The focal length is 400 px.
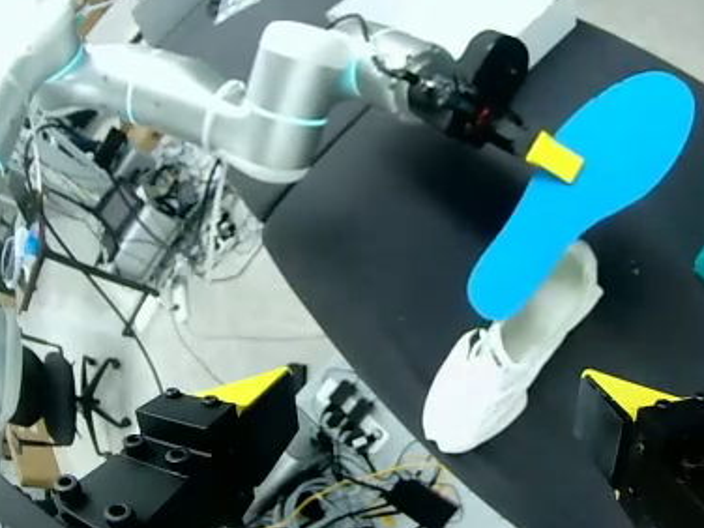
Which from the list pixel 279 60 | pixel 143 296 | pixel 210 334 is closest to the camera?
pixel 279 60

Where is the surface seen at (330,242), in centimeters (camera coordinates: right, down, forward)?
(-3.5, -3.4, 63.1)

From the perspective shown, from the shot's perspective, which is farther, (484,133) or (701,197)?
(701,197)

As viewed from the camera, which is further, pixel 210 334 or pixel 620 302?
pixel 210 334

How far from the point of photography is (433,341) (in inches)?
20.14

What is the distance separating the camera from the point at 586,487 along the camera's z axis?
1.206 feet

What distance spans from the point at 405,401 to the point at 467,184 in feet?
1.048

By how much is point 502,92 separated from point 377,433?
1.062m

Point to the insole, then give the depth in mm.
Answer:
[586, 188], 257 mm

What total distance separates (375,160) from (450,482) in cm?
93.0

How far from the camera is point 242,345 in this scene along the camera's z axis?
1647 millimetres

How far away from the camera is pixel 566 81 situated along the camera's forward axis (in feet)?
1.701

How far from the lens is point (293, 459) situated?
104.4cm

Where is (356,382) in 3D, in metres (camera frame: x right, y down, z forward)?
(0.004, 0.373, 1.217)

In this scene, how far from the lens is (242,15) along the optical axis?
1064 mm

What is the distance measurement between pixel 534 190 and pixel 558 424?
11.91 inches

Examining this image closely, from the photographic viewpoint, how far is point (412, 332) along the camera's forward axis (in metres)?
0.529

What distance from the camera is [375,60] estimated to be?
1.214 feet
